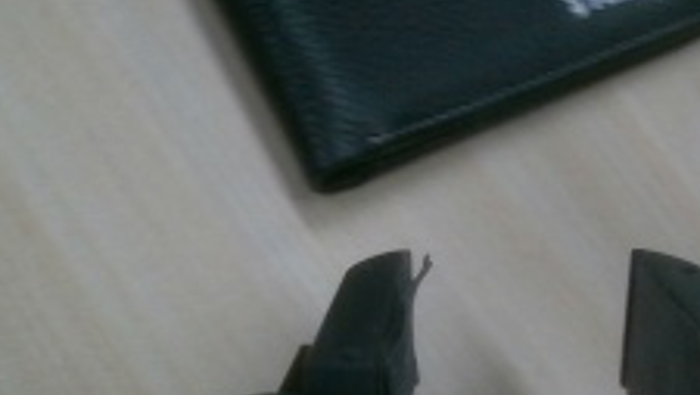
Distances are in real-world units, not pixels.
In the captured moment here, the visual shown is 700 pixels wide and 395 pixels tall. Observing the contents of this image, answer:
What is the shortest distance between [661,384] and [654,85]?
102 millimetres

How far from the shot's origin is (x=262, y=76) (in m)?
0.146

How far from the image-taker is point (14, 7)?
0.151 meters

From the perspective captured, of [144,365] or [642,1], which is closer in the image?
[144,365]

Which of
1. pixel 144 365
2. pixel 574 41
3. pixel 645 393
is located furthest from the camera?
pixel 574 41

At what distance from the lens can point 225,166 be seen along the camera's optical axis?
5.60 inches

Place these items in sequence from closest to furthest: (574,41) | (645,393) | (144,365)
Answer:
(645,393)
(144,365)
(574,41)

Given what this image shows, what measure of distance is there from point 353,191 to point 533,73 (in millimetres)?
47

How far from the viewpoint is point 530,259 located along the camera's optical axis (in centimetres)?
14.1

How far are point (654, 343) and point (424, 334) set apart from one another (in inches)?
2.22

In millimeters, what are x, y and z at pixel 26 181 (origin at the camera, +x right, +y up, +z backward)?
(-59, 2, -138)

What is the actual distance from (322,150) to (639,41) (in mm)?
80

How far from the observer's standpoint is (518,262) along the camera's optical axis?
0.140 metres

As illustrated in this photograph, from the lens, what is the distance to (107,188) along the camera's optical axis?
13.8 cm

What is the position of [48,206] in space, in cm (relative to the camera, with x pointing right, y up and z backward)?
(-5.5, -0.2, -13.6)

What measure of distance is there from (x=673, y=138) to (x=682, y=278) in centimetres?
8.5

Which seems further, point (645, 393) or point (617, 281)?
point (617, 281)

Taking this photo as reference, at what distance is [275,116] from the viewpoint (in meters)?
0.145

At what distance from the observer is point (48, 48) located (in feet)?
0.487

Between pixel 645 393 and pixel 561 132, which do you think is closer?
pixel 645 393

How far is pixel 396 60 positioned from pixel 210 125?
40 millimetres

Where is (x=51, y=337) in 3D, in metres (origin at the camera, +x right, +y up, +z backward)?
(-0.052, -0.025, -0.127)

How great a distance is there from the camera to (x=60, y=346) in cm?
12.7
